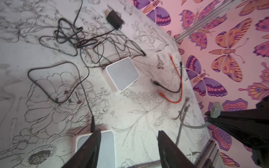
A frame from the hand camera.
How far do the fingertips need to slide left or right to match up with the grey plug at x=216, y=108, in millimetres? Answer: Right by 142mm
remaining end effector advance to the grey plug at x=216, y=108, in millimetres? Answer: 55mm
